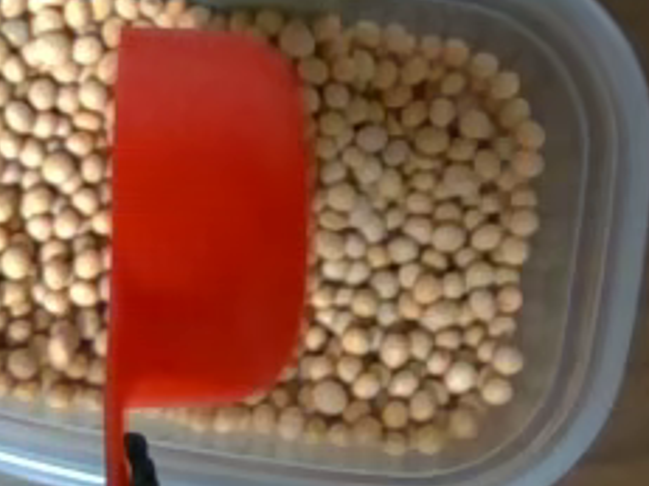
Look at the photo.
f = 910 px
Tell me the distance between point x=445, y=150 and point x=57, y=184. Give it in meters. Answer: approximately 0.085 meters
What's the depth to point x=470, y=307? Give it in meters. Answer: approximately 0.208 meters
Quick one: depth of point x=369, y=358? Give it in meters. Answer: approximately 0.208 meters
